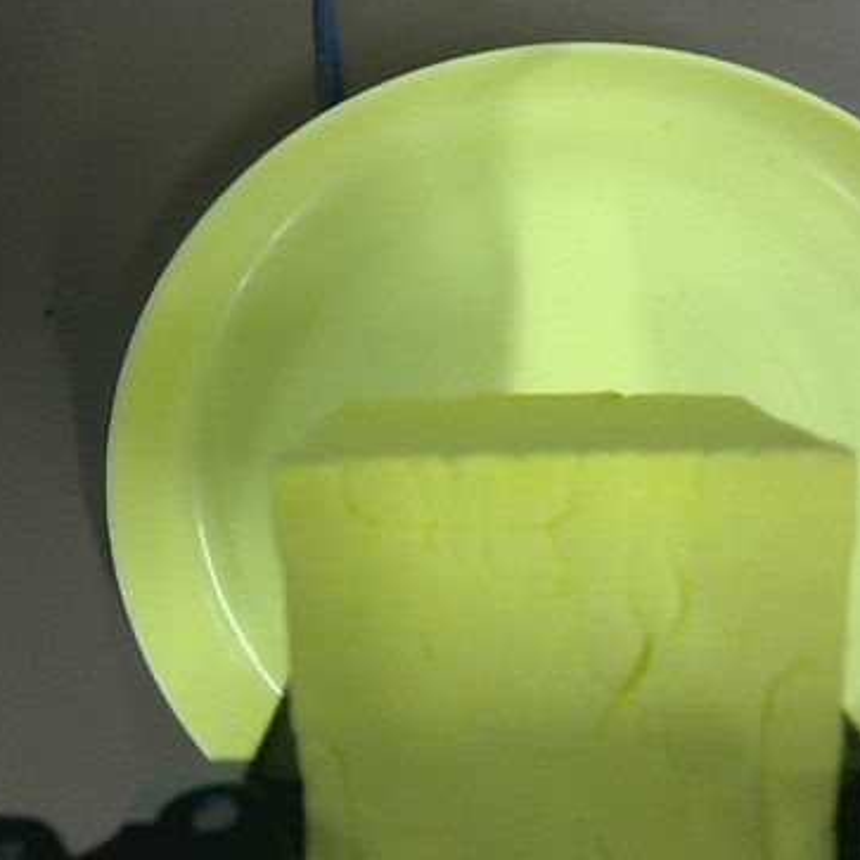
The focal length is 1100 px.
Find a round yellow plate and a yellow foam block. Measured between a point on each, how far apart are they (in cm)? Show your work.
Round yellow plate: pixel (413, 247), depth ~ 22.4 cm
Yellow foam block: pixel (565, 633), depth ~ 11.5 cm
Gap in the image plane ~ 5.0 cm
Depth gap = 22.4 - 11.5 = 10.9 cm
Distance = sqrt(gap in the image plane**2 + depth gap**2) = sqrt(5.0**2 + 10.9**2) = 12.0 cm
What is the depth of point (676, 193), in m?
0.219
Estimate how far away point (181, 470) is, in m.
0.234
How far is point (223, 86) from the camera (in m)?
0.225
